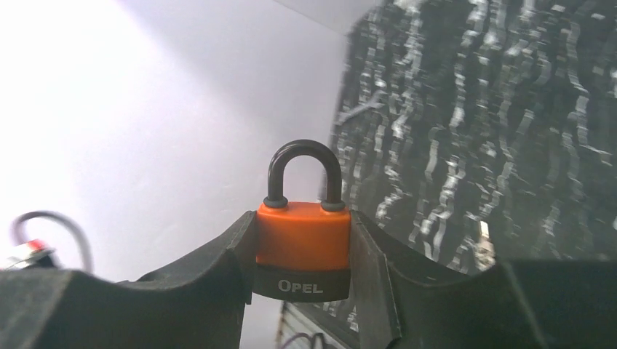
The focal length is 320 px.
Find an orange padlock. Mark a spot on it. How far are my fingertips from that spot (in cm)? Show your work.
Where the fingertips would meet: pixel (305, 218), depth ≈ 14.9 cm
Orange padlock: pixel (302, 243), depth ≈ 13.2 cm
Ahead = object depth − fingertip depth = 13.2 − 14.9 = -1.7 cm
Right of the fingertips ≈ -0.1 cm
Down from the fingertips ≈ 0.9 cm
Straight-line distance = √(ahead² + right² + down²) = √((-1.7)² + (-0.1)² + 0.9²) = 1.9 cm
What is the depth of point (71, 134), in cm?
61.2
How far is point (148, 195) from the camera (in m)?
0.665
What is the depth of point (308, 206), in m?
0.146
